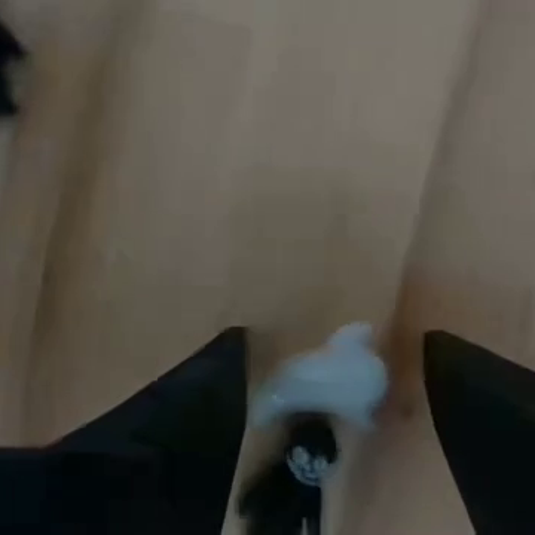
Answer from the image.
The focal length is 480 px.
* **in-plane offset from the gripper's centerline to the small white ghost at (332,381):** 0.4 cm left; 0.7 cm down
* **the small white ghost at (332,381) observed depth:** 11.2 cm
